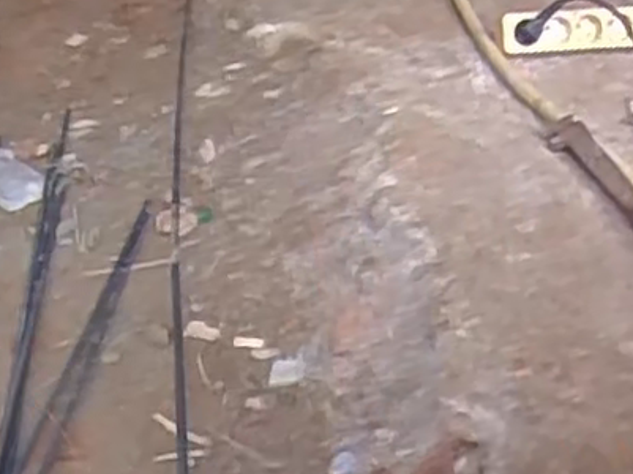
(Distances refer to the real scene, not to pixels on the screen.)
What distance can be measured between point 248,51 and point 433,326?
771mm

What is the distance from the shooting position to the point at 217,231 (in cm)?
112.4

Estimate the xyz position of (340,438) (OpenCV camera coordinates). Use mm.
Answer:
(17, 160, 827)

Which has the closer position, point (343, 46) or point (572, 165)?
point (572, 165)

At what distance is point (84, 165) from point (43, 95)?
0.917 ft

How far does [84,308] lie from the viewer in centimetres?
102.9

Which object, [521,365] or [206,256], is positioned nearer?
[521,365]

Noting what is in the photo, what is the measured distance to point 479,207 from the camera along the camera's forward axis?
3.396ft

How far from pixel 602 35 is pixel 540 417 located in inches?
32.57

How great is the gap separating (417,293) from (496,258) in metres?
0.090

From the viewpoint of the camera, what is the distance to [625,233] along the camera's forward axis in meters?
1.010

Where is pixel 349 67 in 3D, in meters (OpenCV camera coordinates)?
(0.044, -0.231, 1.386)

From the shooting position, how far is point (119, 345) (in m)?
0.946

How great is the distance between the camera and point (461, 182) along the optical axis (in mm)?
1076

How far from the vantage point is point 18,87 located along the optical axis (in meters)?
1.541

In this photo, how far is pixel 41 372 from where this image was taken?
92.6 cm

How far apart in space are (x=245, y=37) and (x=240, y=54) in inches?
1.25

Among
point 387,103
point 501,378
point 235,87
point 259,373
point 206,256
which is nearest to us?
point 501,378

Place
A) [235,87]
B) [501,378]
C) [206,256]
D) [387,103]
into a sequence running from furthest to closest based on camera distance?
[235,87]
[387,103]
[206,256]
[501,378]

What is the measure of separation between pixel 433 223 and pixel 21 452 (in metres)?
0.437

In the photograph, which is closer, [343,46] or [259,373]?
[259,373]

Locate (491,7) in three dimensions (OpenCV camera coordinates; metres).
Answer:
(0.277, -0.368, 1.656)

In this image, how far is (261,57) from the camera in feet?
4.901
